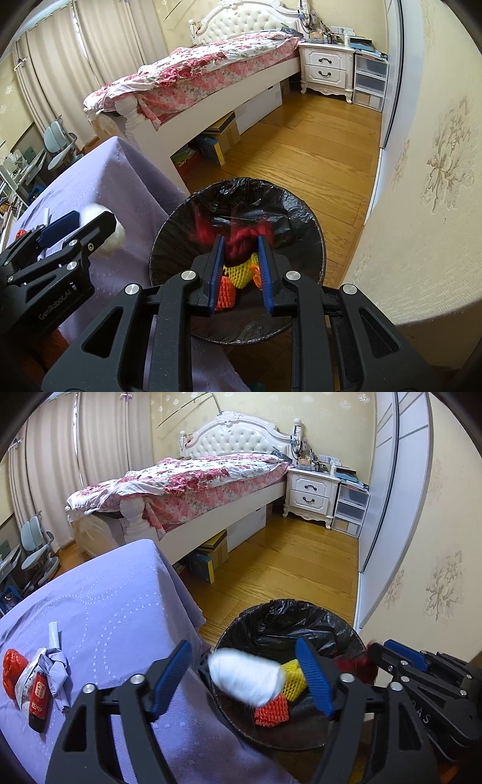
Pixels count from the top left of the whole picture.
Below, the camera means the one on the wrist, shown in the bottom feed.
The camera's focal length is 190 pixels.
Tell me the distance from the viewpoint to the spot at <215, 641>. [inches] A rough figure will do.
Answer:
32 inches, roughly.
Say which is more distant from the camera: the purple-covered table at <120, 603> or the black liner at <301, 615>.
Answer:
The black liner is deeper.
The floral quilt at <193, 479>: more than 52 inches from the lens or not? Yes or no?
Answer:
No
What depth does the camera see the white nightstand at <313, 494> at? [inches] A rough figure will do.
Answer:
Depth: 59 inches.
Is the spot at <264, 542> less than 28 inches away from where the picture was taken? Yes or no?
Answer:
No
